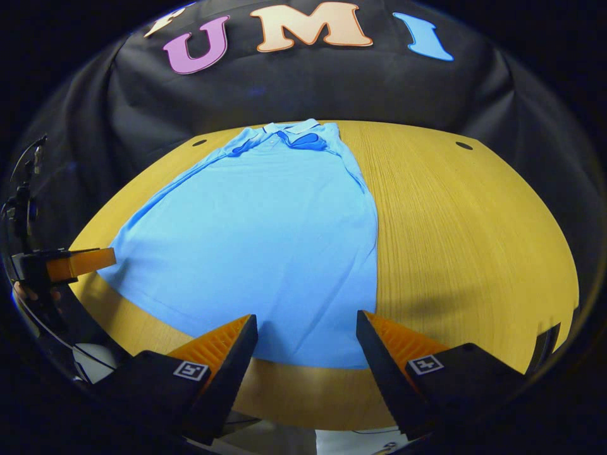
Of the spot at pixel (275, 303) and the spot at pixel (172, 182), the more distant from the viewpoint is the spot at pixel (172, 182).
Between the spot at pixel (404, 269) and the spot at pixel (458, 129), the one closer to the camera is the spot at pixel (404, 269).
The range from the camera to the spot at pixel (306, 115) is 582 millimeters.
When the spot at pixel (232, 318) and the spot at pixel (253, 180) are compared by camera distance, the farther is the spot at pixel (253, 180).
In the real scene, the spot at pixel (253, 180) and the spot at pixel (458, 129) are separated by 749 millimeters, point to point.
